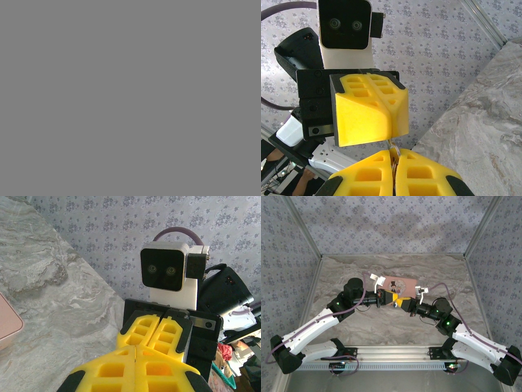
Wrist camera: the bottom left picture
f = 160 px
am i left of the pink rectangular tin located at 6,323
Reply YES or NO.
NO
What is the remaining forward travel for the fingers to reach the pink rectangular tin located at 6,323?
6.1 inches
